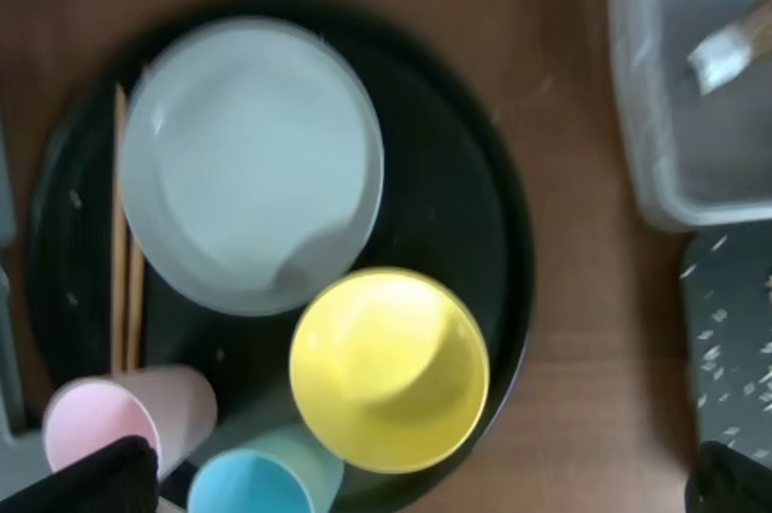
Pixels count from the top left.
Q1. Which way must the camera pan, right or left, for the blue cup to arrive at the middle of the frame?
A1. left

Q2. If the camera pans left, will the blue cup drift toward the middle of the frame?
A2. yes

